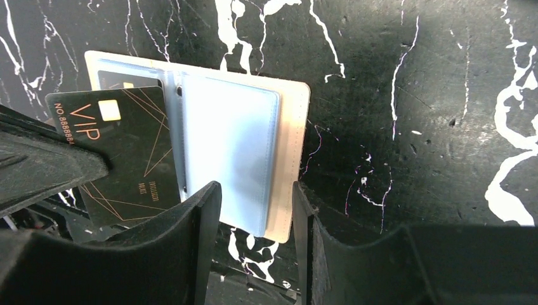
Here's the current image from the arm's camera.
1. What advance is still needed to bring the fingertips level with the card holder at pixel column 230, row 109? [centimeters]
4.1cm.
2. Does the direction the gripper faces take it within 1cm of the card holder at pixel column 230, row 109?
No.
